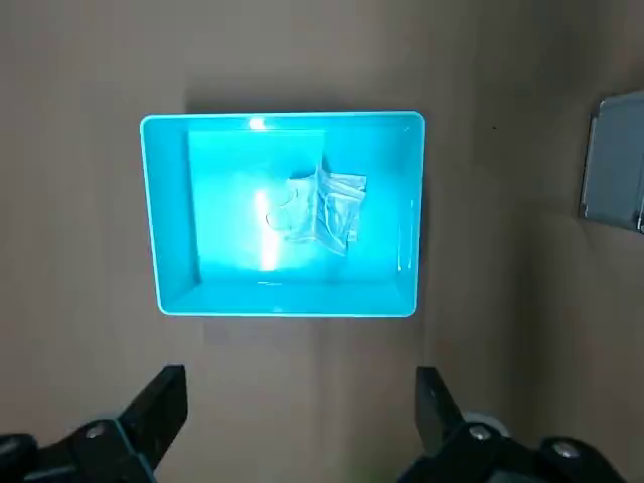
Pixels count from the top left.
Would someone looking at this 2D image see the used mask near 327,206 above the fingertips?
yes
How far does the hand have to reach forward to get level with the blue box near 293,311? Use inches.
about 12.7 in
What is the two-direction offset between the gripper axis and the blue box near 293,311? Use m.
left 0.035 m, down 0.071 m
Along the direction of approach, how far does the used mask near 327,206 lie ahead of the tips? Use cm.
about 39.1 cm
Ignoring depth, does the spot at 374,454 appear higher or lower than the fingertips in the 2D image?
lower
